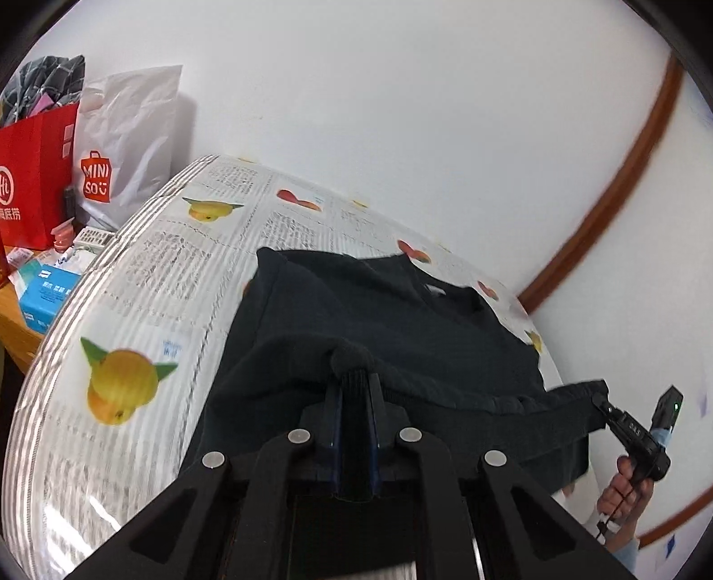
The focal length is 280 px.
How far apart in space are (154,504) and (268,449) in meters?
0.038

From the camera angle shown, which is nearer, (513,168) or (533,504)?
(533,504)

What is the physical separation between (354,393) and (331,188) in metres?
0.507

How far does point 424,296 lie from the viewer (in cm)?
39.4

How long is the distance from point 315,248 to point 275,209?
0.094 m

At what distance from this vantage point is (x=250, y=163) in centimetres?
46.5

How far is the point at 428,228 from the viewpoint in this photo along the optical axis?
63.0 centimetres

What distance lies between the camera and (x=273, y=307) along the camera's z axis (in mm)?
232

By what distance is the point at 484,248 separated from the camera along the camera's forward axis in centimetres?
68.2

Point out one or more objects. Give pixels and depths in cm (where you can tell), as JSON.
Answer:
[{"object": "red bag", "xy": [35, 174]}, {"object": "black sweater", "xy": [377, 322], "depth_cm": 30.9}, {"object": "bed", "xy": [144, 287], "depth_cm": 19.7}, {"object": "white bag", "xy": [127, 142]}]

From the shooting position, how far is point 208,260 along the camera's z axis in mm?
262

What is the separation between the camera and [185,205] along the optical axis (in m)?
0.298

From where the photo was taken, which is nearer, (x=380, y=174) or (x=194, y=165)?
(x=194, y=165)

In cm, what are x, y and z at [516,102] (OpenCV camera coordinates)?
(34.5, -41.2, 42.3)

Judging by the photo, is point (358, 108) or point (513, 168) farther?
point (513, 168)

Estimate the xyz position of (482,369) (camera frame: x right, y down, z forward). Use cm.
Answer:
(17.5, 10.7, 34.5)

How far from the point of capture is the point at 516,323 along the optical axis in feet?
1.958

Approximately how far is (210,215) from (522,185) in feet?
2.190
